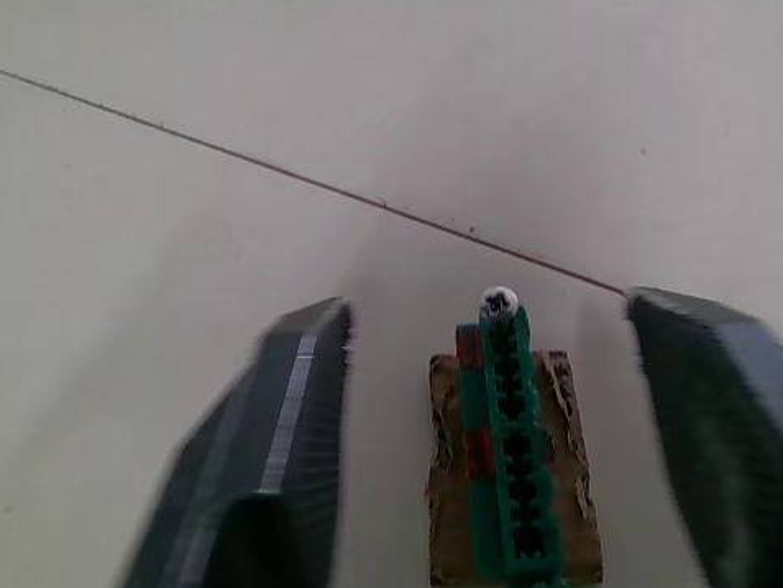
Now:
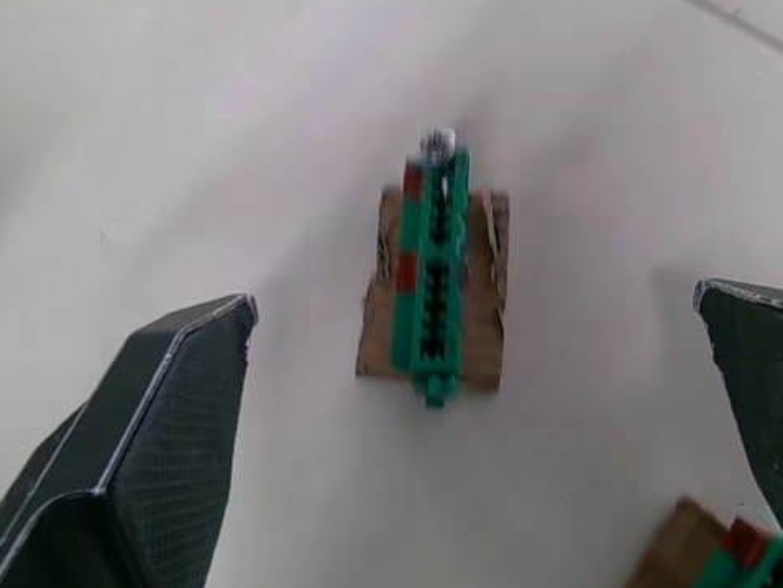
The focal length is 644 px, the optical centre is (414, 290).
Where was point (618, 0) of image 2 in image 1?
[353, 191]
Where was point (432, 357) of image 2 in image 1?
moved
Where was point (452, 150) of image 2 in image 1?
moved
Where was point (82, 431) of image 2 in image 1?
on the gripper
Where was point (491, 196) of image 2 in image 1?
moved
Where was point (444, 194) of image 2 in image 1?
moved
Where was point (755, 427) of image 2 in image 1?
on the gripper
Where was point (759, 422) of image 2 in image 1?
on the gripper
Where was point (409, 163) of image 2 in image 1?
moved
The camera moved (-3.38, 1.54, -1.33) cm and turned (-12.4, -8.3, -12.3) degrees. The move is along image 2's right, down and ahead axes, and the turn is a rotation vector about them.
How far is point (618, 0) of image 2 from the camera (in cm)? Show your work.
Match in image 1: (353, 191)
Lens distortion: small
Corrected for the turn = (353, 191) rotated by (12.4, 8.3, 12.3) degrees = (485, 41)
Disparity in x = 485 - 618 = -133 px
Pixels from centre = 485 - 414 = 71 px
Depth = (focal length * move right - pixels from centre * move ahead) / disparity = (644 * (-3.38) - 71 * (-1.33)) / (-133) = (-2176.72 - (-94.43)) / (-133) = -2082.29 / (-133) = 15.7 cm
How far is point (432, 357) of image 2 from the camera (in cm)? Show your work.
Match in image 1: it moved, so can't triangulate
Depth: about 11.6 cm
